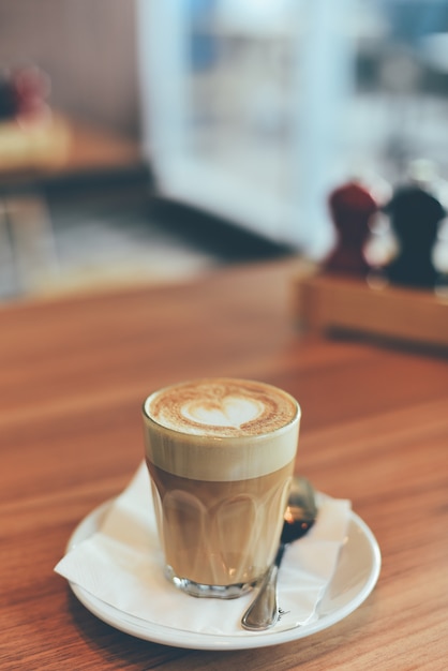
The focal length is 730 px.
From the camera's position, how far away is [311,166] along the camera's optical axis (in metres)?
3.56

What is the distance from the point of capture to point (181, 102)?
5.21 m

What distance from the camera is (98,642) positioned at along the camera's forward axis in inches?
17.9

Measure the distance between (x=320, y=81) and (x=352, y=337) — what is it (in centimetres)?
266

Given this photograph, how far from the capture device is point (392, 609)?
1.59 ft

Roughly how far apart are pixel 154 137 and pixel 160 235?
1107 millimetres

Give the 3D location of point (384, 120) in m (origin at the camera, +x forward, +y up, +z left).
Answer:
(3.40, 1.00, -0.74)

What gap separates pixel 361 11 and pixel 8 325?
274 cm

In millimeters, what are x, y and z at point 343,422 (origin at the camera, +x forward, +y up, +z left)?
(744, -89, -121)

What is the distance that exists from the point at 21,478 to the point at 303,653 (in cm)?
31

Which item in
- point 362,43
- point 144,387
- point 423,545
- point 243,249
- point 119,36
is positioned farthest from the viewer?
point 119,36

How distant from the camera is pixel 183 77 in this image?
16.7 ft

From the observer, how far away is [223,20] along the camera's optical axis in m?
4.48

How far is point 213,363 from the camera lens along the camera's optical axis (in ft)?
2.95

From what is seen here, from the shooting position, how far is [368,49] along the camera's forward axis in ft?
10.6

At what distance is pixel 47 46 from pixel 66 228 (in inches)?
53.5

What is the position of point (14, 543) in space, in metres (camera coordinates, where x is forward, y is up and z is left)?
(0.56, -0.16, 0.16)

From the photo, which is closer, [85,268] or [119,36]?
[85,268]

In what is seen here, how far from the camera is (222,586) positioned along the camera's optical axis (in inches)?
19.1

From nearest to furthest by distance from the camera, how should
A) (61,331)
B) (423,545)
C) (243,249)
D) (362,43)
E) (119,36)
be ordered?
(423,545)
(61,331)
(362,43)
(243,249)
(119,36)

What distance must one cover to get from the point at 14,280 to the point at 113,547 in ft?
10.5

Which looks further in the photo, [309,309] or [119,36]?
[119,36]
